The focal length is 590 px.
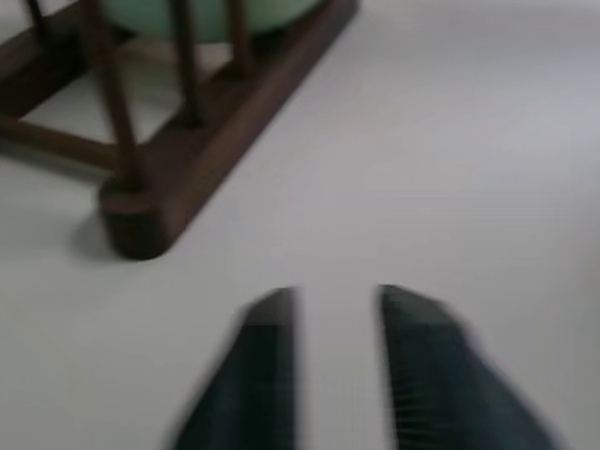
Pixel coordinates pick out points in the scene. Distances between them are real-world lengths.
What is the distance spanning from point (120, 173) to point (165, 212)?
1.9cm

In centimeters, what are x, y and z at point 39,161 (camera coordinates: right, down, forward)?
(-10.6, -2.6, 23.9)

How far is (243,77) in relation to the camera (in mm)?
252

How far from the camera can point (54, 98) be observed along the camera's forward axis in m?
0.275

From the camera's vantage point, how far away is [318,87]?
0.281 meters

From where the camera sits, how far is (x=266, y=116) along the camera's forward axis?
0.254 m

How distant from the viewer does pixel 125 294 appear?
0.607 feet

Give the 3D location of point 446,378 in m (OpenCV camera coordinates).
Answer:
(0.018, 0.019, 0.072)

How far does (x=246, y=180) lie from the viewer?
230 mm

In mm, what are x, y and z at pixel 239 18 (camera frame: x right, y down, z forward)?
(-24, -80, 234)

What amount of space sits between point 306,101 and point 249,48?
0.129ft

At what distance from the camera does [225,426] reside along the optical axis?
0.218ft

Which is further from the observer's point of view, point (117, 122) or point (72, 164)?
point (72, 164)

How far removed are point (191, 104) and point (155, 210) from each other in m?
0.049

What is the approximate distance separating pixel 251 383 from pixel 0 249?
160mm

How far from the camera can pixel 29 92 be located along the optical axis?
0.862 feet

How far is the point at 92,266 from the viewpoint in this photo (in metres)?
0.195

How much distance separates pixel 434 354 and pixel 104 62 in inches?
5.37

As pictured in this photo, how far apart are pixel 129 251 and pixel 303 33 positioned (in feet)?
0.465
